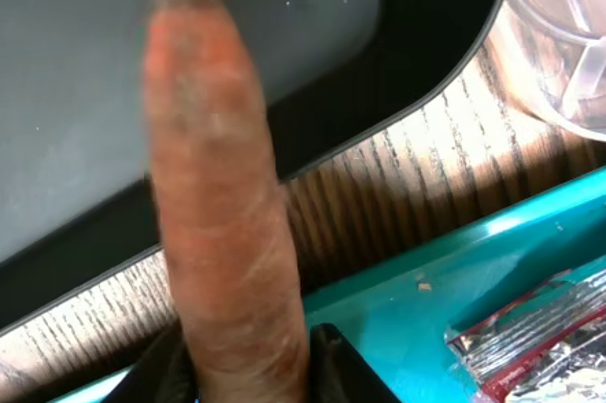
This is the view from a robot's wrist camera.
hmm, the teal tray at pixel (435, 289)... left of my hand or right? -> right
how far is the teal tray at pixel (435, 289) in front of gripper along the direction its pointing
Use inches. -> 0.9 in
